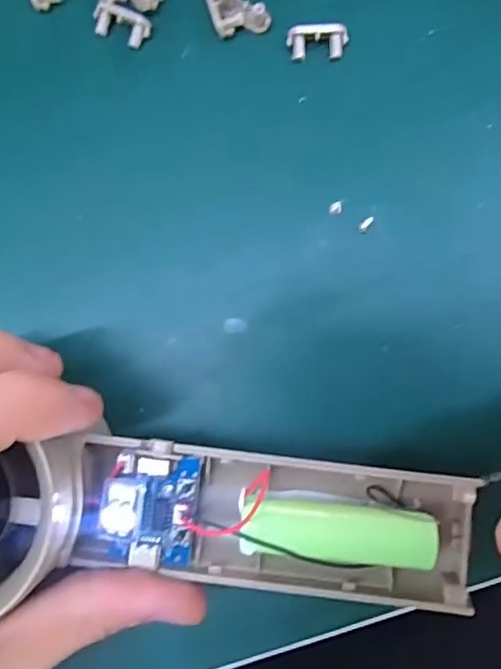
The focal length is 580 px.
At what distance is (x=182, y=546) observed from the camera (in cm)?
15.9

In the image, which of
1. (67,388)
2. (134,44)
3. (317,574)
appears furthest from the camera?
(134,44)

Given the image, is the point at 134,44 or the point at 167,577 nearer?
the point at 167,577

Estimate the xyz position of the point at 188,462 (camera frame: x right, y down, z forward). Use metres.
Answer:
(-0.017, 0.035, 0.160)

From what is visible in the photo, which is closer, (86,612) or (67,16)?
(86,612)

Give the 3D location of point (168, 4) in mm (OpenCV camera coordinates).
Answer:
(-28, -111, 194)

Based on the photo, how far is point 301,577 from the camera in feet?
0.51

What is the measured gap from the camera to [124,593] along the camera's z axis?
151 millimetres

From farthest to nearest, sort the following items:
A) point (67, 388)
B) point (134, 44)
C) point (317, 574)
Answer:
point (134, 44) > point (317, 574) > point (67, 388)

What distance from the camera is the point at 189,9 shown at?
0.638ft

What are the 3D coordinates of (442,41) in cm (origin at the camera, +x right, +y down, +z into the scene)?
(6.4, -9.7, 19.0)

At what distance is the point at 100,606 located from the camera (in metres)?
0.15

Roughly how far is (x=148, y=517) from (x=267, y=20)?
0.16 metres

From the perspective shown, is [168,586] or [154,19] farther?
[154,19]

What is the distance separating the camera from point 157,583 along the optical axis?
0.15m

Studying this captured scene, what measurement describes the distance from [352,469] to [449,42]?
0.14 meters

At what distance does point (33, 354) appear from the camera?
0.15 m

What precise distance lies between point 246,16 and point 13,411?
0.14 meters

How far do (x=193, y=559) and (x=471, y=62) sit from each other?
17.7 centimetres

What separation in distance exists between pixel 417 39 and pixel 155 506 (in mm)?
169

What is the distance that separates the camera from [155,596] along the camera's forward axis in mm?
151

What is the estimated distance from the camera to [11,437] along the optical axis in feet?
0.41

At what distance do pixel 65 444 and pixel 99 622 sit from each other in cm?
4.6
